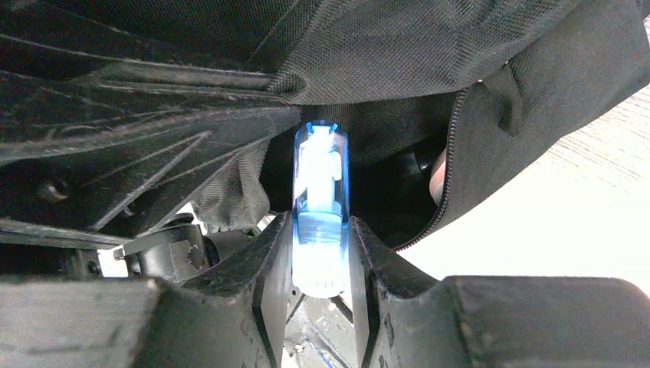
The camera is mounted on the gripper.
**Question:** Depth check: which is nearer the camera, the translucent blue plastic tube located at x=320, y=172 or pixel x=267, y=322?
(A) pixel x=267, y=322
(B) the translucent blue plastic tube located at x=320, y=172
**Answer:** (A) pixel x=267, y=322

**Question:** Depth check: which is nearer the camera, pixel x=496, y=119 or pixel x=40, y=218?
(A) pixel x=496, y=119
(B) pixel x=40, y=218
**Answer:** (B) pixel x=40, y=218

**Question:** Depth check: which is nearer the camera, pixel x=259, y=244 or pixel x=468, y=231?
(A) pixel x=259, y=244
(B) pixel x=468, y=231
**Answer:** (A) pixel x=259, y=244

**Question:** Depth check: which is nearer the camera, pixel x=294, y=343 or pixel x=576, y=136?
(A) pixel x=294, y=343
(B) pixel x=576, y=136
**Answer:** (B) pixel x=576, y=136

